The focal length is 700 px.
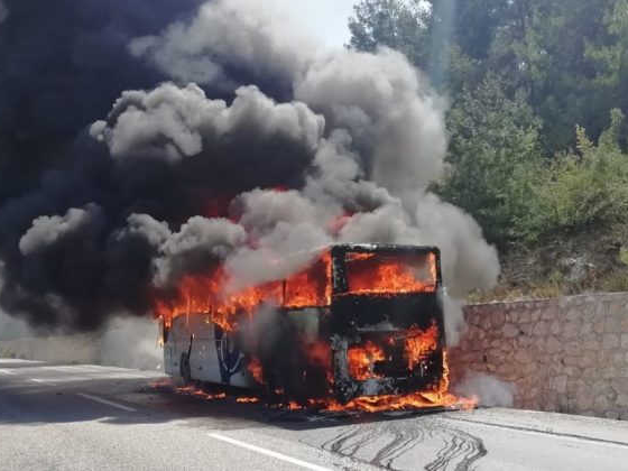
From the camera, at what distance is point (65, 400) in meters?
14.6

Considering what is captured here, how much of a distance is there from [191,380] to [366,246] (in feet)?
23.5

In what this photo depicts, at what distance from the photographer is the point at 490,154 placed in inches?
768

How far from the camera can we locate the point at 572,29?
30.1 meters

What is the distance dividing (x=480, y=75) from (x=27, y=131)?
20.1 m

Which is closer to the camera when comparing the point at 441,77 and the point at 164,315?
the point at 164,315

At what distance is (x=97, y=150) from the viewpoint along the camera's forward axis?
18921 millimetres

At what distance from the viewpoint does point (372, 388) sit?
10.2 m

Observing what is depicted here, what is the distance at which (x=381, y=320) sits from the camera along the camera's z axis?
34.3 ft

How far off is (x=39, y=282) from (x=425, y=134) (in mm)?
11581

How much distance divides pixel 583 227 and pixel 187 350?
35.4ft

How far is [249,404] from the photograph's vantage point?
1264 centimetres

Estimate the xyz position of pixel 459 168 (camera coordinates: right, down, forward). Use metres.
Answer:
(4.18, -1.92, 19.93)

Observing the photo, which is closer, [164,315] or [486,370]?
[486,370]

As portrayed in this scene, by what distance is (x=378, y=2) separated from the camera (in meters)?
40.0

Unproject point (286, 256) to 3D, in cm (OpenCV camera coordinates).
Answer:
(-45, 35, 1168)

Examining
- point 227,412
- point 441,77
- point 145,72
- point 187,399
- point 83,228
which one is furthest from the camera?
point 441,77

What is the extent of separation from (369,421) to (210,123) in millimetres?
11218

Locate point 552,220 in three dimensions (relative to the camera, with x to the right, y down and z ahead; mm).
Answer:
(6446, -409, 18634)

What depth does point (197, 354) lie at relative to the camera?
15.3 m

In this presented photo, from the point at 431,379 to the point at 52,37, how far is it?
59.1 ft

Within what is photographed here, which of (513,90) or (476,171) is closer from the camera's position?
(476,171)

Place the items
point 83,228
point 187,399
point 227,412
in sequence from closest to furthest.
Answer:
point 227,412 → point 187,399 → point 83,228
